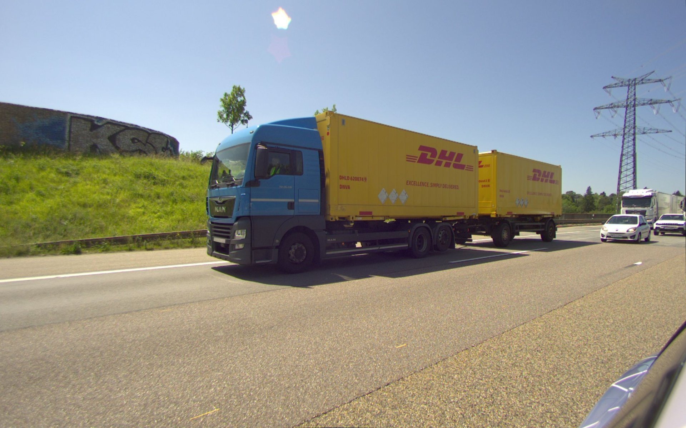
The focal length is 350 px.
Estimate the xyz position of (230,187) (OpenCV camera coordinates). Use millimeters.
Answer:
(-2499, -516, 8254)

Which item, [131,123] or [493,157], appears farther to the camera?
[131,123]

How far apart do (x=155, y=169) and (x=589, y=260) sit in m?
21.1

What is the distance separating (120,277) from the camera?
7724mm

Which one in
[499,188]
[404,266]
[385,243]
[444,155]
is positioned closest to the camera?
[404,266]

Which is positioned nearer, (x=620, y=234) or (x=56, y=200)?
(x=56, y=200)

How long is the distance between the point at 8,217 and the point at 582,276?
19513 mm

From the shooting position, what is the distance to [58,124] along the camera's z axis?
19466 millimetres

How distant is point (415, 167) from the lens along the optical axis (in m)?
11.2

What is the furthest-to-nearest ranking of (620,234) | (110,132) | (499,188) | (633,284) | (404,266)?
(110,132) → (620,234) → (499,188) → (404,266) → (633,284)

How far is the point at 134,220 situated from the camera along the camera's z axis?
16257mm

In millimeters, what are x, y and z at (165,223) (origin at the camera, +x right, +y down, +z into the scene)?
(-8101, 625, 16610)

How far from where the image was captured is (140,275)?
7962 mm

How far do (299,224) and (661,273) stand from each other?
8968 millimetres

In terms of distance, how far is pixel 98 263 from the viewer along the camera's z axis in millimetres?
9797

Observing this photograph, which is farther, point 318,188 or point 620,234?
point 620,234

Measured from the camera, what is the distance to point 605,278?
8048mm

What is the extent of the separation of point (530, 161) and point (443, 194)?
23.8ft

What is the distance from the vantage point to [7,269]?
8803 millimetres

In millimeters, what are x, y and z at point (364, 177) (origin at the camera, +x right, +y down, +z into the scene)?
(741, -870, 9860)

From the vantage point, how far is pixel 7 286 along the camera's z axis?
673cm

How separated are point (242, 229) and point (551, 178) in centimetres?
1684

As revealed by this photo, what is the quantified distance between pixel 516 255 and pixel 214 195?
9.92 metres
